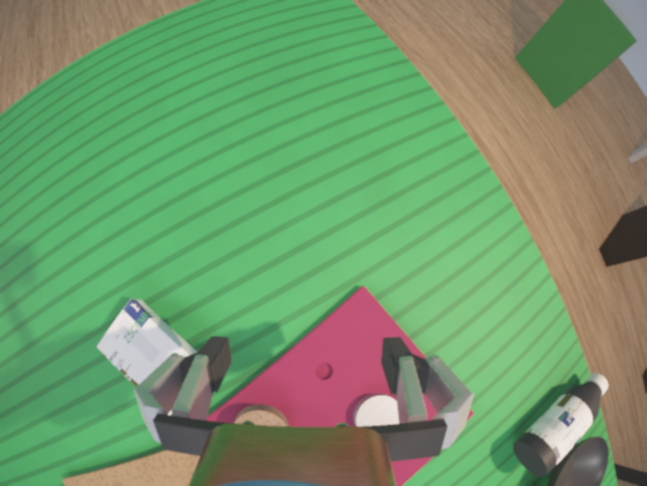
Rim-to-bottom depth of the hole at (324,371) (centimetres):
0.4 centimetres
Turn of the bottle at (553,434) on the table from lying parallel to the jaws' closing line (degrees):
28 deg
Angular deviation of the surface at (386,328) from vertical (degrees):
90 deg
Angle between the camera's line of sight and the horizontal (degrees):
75 deg
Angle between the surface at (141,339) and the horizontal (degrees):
0 deg
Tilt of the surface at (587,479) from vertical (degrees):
42 deg
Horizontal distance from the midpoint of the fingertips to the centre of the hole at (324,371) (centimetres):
3.3 centimetres
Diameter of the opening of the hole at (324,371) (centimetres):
1.5 centimetres
